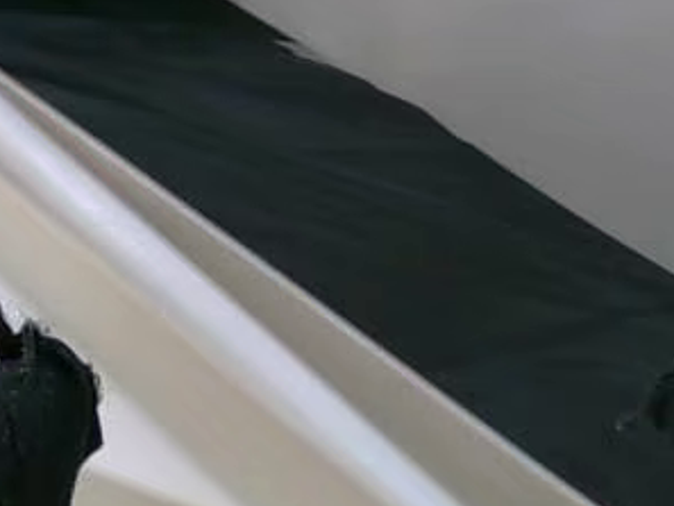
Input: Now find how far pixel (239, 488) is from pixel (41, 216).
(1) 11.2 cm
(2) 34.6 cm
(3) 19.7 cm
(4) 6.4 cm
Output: (1)
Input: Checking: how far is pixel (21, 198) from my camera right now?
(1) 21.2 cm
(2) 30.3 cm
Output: (2)
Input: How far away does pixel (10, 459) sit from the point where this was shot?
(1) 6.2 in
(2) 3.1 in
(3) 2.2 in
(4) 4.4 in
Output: (2)
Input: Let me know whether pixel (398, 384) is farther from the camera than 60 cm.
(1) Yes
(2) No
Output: (2)
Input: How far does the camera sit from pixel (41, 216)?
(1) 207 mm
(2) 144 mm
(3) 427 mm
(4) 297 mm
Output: (4)
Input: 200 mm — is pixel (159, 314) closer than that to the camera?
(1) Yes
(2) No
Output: (2)
